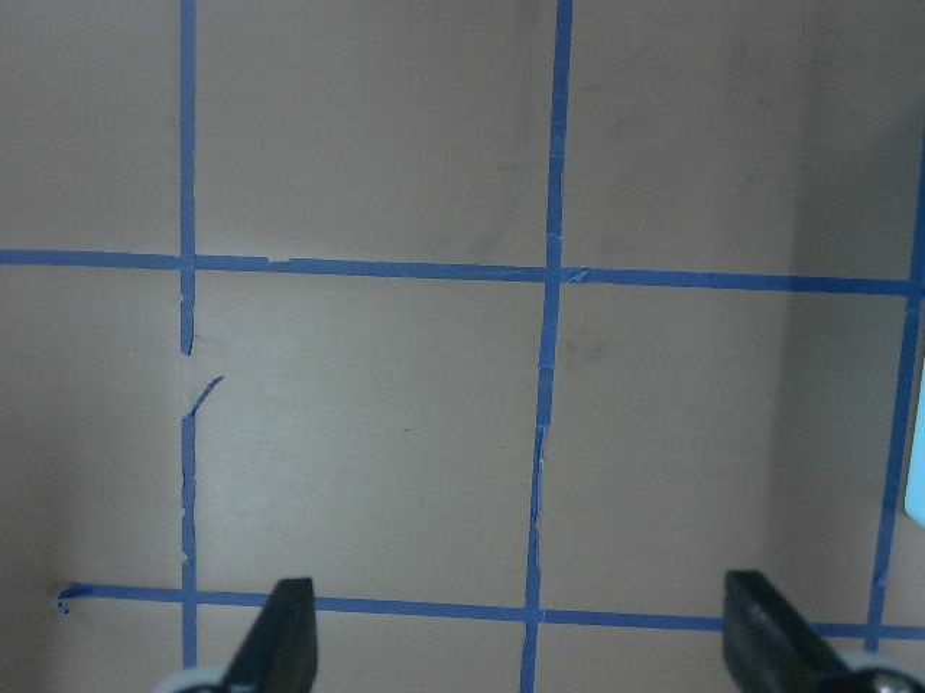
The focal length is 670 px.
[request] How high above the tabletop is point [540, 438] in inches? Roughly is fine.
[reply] 0 inches
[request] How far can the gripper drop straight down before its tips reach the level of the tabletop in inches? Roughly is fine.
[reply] 12 inches
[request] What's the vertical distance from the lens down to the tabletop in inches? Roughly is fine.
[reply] 18 inches
